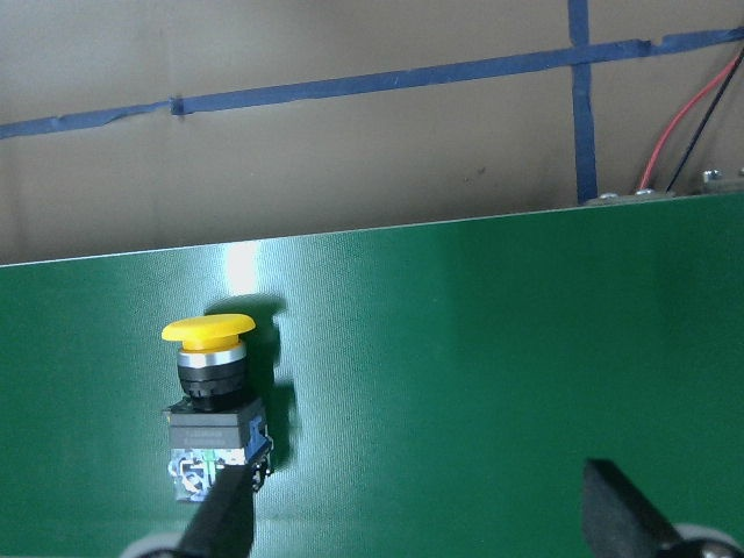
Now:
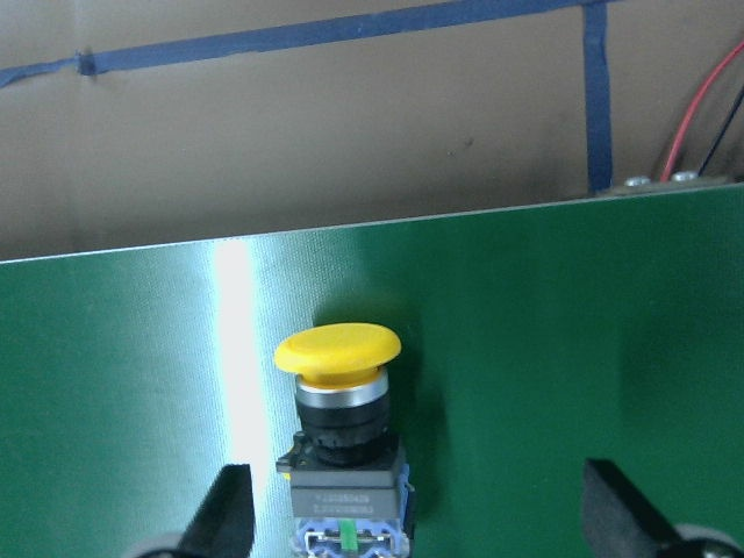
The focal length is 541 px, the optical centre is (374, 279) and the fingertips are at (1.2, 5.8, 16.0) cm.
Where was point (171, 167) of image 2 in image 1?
[241, 188]
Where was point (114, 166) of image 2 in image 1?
[194, 187]
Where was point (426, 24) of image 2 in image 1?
[447, 79]
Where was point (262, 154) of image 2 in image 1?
[315, 178]
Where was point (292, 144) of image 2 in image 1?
[340, 171]
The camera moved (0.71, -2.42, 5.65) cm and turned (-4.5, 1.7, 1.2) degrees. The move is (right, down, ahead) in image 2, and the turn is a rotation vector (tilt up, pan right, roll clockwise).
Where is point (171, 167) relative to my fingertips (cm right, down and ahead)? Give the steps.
Match in image 1: (241, 188)
Lens distortion: small
Corrected for the turn = (241, 188) rotated by (4.5, -1.7, -1.2) degrees = (219, 146)
Parallax in x = 219 - 171 = 48 px
Pixels from centre = 219 - 374 = -155 px
Depth = (focal length × move right - pixels from centre × move ahead) / parallax = (541 × 0.71 - (-155) × 5.65) / 48 = (384.11 - (-875.75)) / 48 = 1259.86 / 48 = 26.2 cm
Right of the camera = (x - centre x) × depth / focal length = (171 - 374) × 26.2 / 541 = -9.8 cm
Down from the camera = (y - centre y) × depth / focal length = (167 - 279) × 26.2 / 541 = -5.4 cm
Offset = (right, down, depth) - fingertips = (-9.8, -5.4, 26.2) - (1.2, 5.8, 16.0) = (-11.0, -11.2, 10.2) cm
If I closed now, would that point be between the fingertips? no
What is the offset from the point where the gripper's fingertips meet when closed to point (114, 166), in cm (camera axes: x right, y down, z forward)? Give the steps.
Match in image 1: (194, 187)
Lens distortion: small
Corrected for the turn = (194, 187) rotated by (4.5, -1.7, -1.2) degrees = (170, 145)
Parallax in x = 170 - 114 = 56 px
Pixels from centre = 170 - 374 = -204 px
Depth = (focal length × move right - pixels from centre × move ahead) / parallax = (541 × 0.71 - (-204) × 5.65) / 56 = (384.11 - (-1152.6)) / 56 = 1536.71 / 56 = 27.4 cm
Right of the camera = (x - centre x) × depth / focal length = (114 - 374) × 27.4 / 541 = -13.2 cm
Down from the camera = (y - centre y) × depth / focal length = (166 - 279) × 27.4 / 541 = -5.7 cm
Offset = (right, down, depth) - fingertips = (-13.2, -5.7, 27.4) - (1.2, 5.8, 16.0) = (-14.4, -11.5, 11.4) cm
If I closed now, would that point be between the fingertips? no
